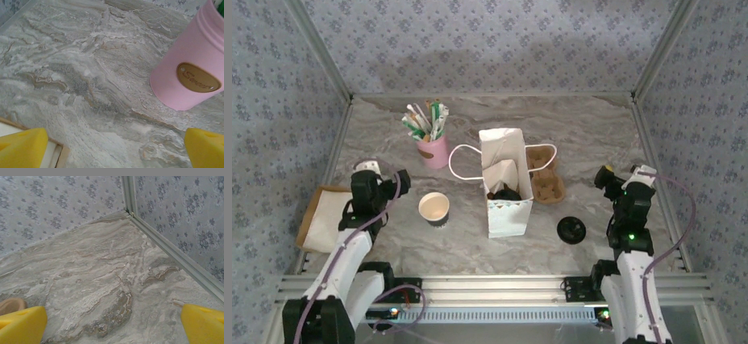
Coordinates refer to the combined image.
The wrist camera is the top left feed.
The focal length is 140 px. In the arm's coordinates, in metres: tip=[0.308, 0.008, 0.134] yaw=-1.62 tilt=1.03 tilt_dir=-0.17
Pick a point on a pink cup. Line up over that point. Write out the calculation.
Pink cup: pixel (185, 77)
Going straight down, the gripper lands at: (98, 154)
Gap right in the image: about 0.106 m
Gap up in the image: about 0.090 m
Image right, in the arm's axes = (cos(yaw), sin(yaw)) = (cos(-1.62), sin(-1.62)) = (-0.049, -0.999)
Image up, in the arm's axes = (-sin(yaw), cos(yaw)) = (0.999, -0.049)
Move = gap right * image right + gap up * image up = 0.106 * (-0.049, -0.999) + 0.090 * (0.999, -0.049) = (0.085, -0.110) m
Goal = tip + move = (0.308, 0.008) + (0.085, -0.110) = (0.393, -0.102) m
Length of the move = sqrt(0.085^2 + (-0.110)^2) = 0.139 m
Lined up before moving (within 0.02 m)? 0.139 >= 0.02, so no
